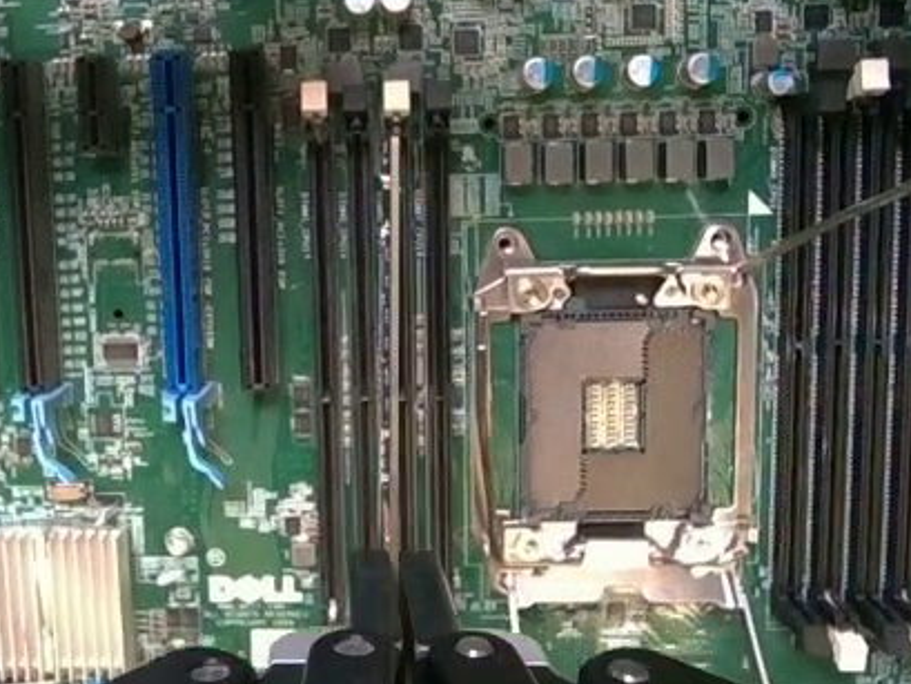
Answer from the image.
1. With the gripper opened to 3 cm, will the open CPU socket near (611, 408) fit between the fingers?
no
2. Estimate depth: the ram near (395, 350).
about 24 cm
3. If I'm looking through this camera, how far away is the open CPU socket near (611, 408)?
about 24 cm
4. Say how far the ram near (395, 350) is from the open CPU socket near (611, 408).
about 6 cm
